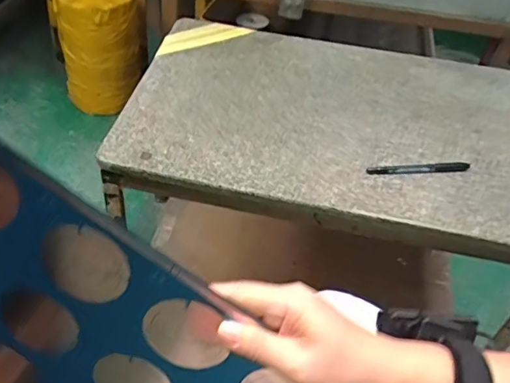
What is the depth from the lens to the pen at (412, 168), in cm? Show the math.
Edges: (366, 171), (469, 166)
True span parallel to the image plane ≈ 13.9 cm
Span in pixels = sqrt((469 - 366)^2 + (171 - 166)^2) = 103 px
Focal length ≈ 510 px
Distance from the camera = focal length * true span / span in pixels = 510 * 13.9 / 103 = 68.8 cm
